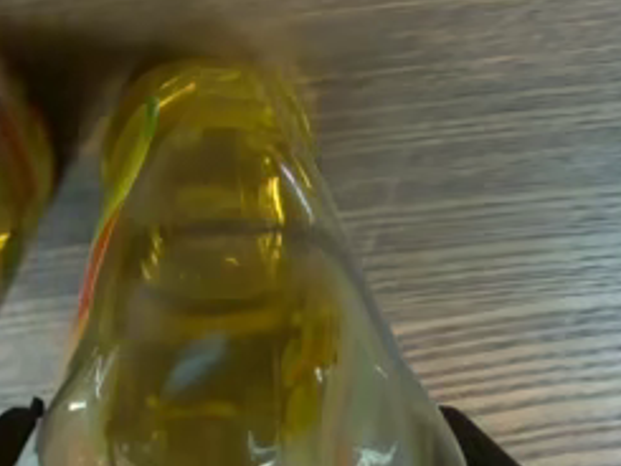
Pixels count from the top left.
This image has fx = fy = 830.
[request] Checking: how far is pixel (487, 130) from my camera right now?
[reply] 19.1 centimetres
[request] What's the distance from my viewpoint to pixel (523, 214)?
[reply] 20.1 centimetres
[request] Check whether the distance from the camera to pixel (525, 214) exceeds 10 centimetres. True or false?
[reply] true
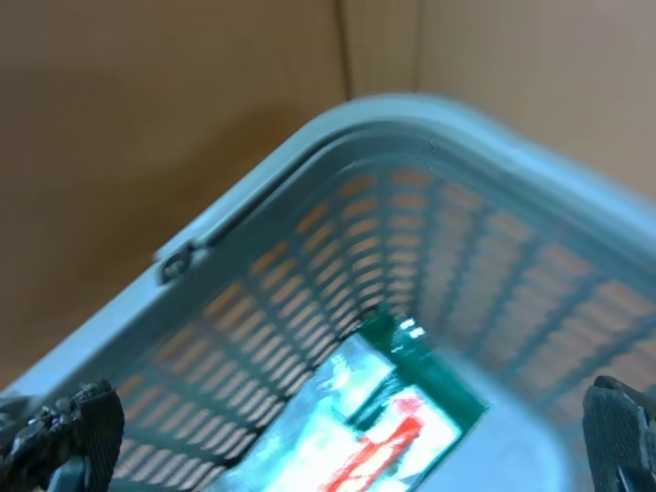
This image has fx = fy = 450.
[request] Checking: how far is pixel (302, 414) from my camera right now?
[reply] 38.7 centimetres
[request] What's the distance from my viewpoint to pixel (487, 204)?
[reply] 24.7 centimetres
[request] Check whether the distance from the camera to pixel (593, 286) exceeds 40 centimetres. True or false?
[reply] false
